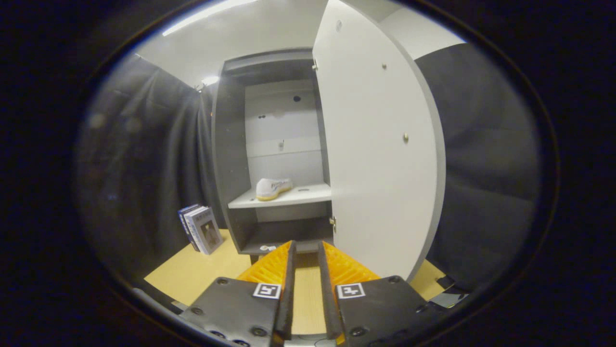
Measured point to point, pixel x=256, y=210 and the open shoe cabinet at x=231, y=159 are twelve inches apart.
Depth-wise, pixel x=301, y=100 exceeds the open shoe cabinet at x=231, y=159 by six inches.
Between pixel x=250, y=246 and pixel x=269, y=162, the one lying at greater depth is pixel x=269, y=162.
